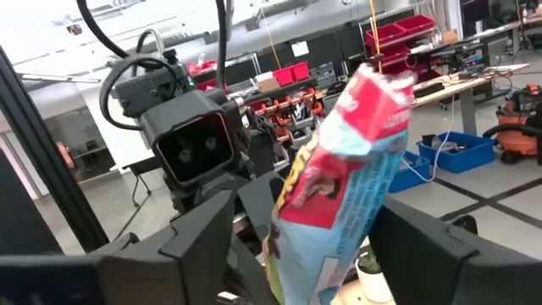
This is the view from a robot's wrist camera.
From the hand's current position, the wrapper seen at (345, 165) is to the right.
